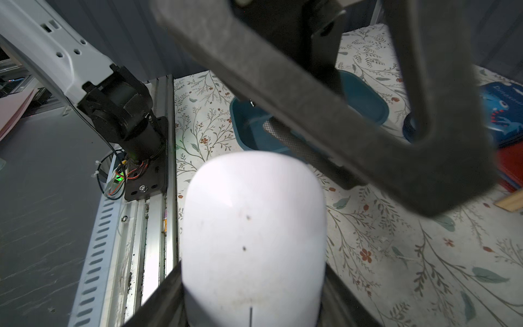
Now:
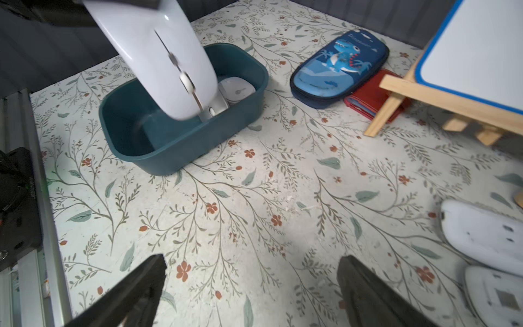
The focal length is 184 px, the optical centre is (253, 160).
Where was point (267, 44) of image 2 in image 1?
[380, 78]
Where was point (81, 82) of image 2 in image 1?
[208, 78]
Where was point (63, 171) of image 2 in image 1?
[187, 142]
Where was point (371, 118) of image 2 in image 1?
[511, 190]
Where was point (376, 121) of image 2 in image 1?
[520, 196]
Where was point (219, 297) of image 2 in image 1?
hidden
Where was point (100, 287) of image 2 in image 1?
hidden
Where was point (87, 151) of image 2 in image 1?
[205, 133]
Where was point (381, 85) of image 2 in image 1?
out of view
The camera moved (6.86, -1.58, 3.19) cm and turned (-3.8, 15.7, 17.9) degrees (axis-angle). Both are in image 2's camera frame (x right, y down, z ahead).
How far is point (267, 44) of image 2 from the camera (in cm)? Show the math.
Same point in image 1: (380, 78)
Lens distortion: small, but non-square pixels can throw off triangulation
Depth by eye ~ 45.8 cm
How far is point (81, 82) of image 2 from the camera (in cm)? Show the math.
Same point in image 1: (208, 78)
Lens distortion: small, but non-square pixels can throw off triangulation
Depth by eye ~ 43.0 cm
